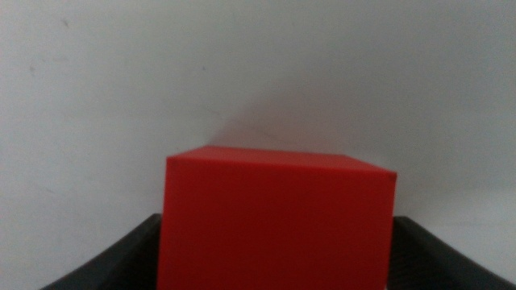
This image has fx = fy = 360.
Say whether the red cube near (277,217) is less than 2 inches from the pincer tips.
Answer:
yes
